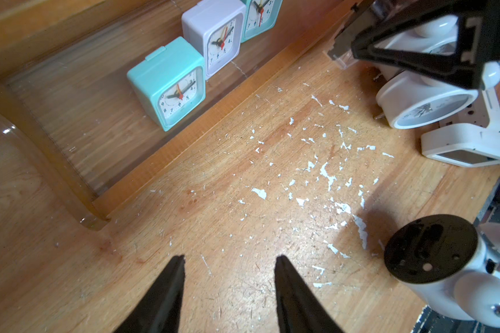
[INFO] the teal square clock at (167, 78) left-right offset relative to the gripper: left by 4.8 centimeters
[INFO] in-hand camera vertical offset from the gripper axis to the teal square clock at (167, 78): up by 6.9 centimeters
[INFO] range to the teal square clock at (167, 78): 15.7 centimeters
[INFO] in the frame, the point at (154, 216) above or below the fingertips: above
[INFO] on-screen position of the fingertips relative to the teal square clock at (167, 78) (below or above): below
